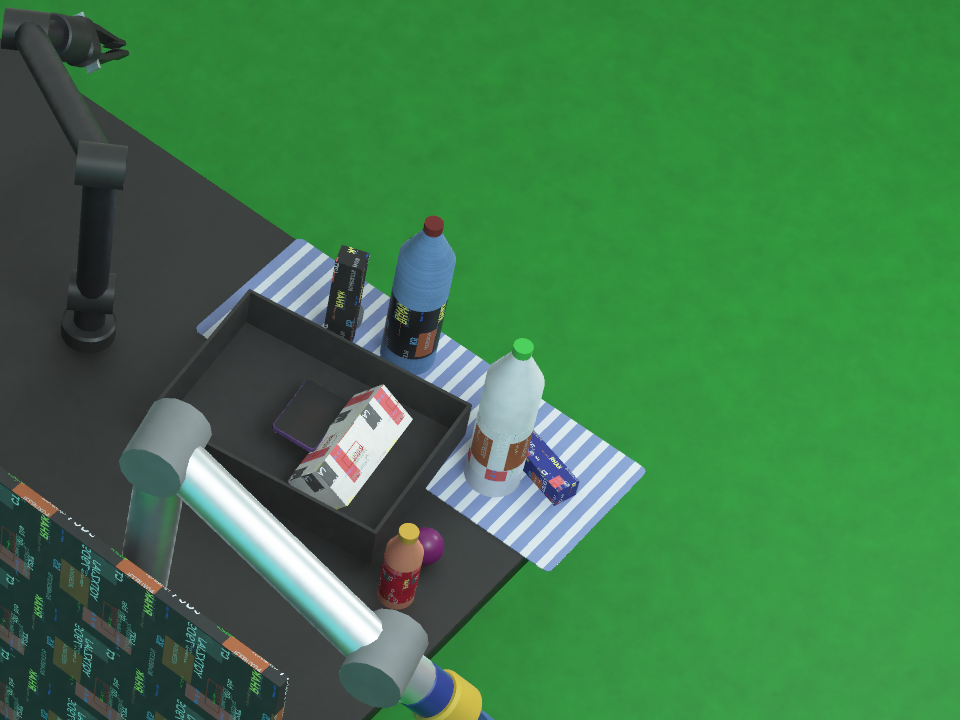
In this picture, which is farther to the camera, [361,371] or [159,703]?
[361,371]

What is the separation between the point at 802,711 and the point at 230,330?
1321 millimetres

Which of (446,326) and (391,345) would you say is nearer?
(391,345)

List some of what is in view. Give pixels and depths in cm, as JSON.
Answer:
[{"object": "phone", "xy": [309, 415], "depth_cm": 511.2}]

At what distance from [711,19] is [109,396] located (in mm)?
2205

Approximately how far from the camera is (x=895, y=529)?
242.00 inches

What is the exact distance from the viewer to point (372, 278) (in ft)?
20.831

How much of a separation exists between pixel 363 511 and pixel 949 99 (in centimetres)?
227.3

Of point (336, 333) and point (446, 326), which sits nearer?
point (336, 333)

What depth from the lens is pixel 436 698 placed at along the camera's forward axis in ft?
14.665

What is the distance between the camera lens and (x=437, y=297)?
5.127 m

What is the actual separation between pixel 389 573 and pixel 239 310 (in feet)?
1.793

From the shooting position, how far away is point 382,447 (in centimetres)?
507.4

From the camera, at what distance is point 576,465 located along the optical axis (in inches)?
204.56

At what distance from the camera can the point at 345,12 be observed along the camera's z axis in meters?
6.793

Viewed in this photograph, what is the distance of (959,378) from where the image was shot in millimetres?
6405

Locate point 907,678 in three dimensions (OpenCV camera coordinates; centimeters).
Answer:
(75.6, 56.3, 593.6)

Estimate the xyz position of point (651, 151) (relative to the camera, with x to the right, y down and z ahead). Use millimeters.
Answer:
(341, -414, 6669)
